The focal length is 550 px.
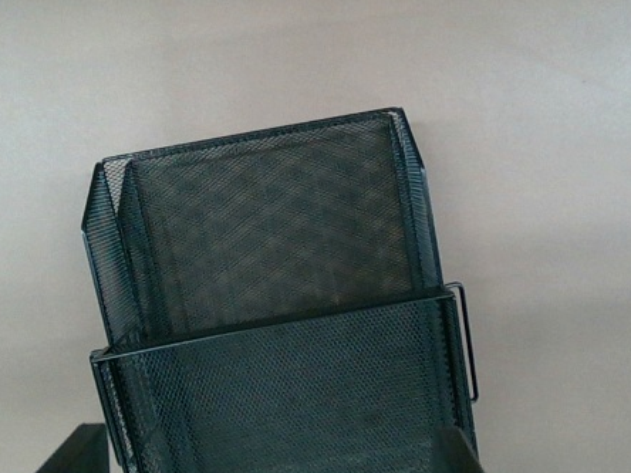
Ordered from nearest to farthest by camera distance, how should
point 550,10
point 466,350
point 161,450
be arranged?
point 466,350
point 161,450
point 550,10

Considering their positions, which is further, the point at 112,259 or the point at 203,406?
the point at 203,406

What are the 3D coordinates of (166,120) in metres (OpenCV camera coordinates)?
(-0.134, -0.105, 0.494)

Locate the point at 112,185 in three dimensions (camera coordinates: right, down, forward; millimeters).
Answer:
(-163, -41, 442)

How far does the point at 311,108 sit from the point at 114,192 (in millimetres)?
186

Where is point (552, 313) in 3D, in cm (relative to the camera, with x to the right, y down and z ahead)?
(22.5, 7.3, 52.3)

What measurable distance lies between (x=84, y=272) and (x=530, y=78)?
44.6cm

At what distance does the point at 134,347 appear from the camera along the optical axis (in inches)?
14.44

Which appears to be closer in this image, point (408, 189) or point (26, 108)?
point (408, 189)

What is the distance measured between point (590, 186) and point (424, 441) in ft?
0.932

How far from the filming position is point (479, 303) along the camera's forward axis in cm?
52.1

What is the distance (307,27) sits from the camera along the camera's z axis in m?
0.487

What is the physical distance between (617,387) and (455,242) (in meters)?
0.218

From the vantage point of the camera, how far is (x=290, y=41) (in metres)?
0.488

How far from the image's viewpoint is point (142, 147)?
49.7 centimetres

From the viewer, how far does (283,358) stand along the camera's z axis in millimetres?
511

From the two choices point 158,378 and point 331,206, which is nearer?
point 158,378

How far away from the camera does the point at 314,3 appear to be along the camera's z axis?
485 mm

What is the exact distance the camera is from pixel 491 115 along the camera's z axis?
1.639ft

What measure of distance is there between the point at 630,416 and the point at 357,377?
27.6 cm

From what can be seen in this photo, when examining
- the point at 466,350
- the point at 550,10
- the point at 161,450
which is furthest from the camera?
the point at 550,10

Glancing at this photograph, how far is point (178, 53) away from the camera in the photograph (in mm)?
487

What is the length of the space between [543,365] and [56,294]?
469 mm
